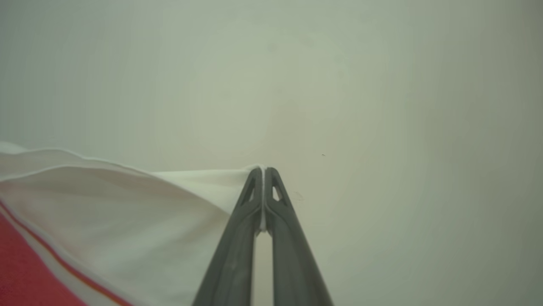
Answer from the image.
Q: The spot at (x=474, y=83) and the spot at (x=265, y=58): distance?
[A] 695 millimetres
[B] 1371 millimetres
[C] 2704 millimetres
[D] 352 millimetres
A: [D] 352 millimetres
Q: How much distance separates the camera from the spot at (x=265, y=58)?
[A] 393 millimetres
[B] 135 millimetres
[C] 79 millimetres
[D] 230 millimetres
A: [A] 393 millimetres
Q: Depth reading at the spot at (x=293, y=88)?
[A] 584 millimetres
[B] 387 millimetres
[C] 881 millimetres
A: [B] 387 millimetres
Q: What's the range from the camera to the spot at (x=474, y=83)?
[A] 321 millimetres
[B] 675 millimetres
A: [A] 321 millimetres
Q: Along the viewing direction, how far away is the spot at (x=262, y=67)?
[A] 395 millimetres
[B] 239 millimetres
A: [A] 395 millimetres
